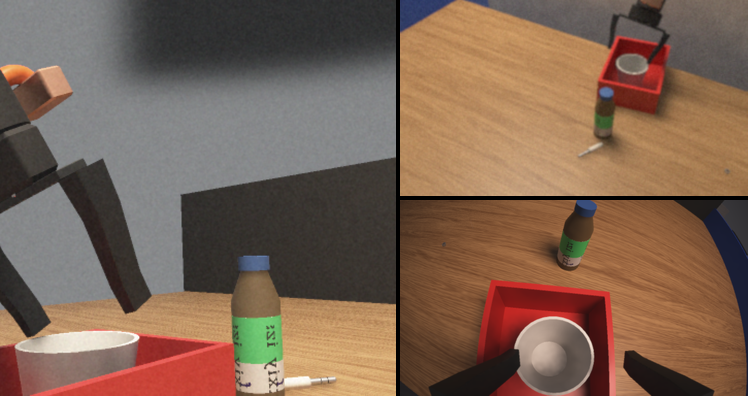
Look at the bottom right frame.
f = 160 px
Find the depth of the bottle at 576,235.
about 22.0 cm

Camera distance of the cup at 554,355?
about 22.6 cm

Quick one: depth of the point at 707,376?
about 27.3 cm

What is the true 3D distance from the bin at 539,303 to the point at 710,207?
about 119.9 cm

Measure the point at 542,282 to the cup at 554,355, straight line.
about 12.9 cm

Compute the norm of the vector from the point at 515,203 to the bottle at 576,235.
about 27.6 cm

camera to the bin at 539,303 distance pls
about 22.9 cm

